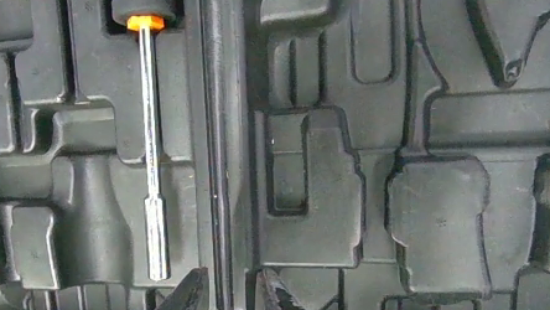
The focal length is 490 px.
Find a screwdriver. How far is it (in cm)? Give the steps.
Position in the image: (145, 25)
Endpoints: (145, 15), (150, 278)
Apparent size = √((150 - 145)² + (278 - 15)²) = 263 px
Physical size ≈ 10.3 cm
Depth = focal length · physical size / apparent size = 490 · 10.3 / 263 = 19.2 cm
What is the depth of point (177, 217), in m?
0.20
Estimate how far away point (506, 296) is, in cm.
18.2
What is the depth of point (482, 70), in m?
0.17
